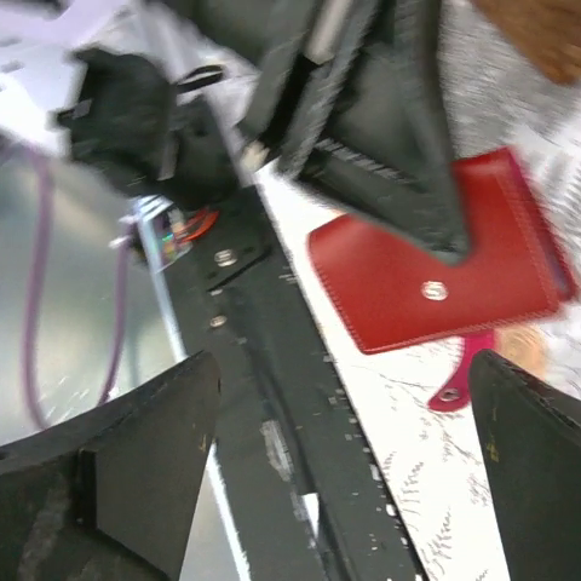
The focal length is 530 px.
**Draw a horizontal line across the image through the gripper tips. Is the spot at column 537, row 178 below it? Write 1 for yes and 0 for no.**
0.

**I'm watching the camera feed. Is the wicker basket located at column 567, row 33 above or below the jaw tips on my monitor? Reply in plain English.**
The wicker basket located at column 567, row 33 appears above the jaw tips in the photo.

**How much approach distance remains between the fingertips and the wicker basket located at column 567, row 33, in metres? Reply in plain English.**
Projected onto the approach axis, the distance from the fingertips to the wicker basket located at column 567, row 33 comes to 0.239 m.

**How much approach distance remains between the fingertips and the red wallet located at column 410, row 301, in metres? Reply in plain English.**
Projected onto the approach axis, the distance from the fingertips to the red wallet located at column 410, row 301 comes to 0.074 m.

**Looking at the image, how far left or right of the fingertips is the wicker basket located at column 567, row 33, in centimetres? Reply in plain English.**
The arm's lateral step to align the jaws with the wicker basket located at column 567, row 33 is 13.3 cm right.

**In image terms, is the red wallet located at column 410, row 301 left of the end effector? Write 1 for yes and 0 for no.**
0

